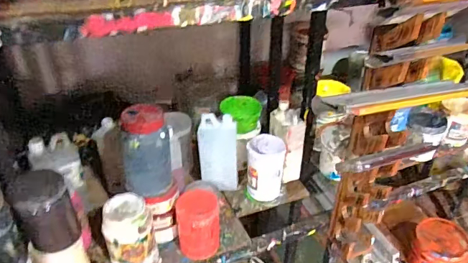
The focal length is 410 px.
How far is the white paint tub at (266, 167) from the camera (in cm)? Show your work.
Edge pixels: (266, 133), (266, 201)
Physical span ≈ 18.2 cm
Apparent span = 201 − 133 = 68 px
Depth = focal length × physical span ÷ apparent span = 410 × 18.2 ÷ 68 = 109.7 cm
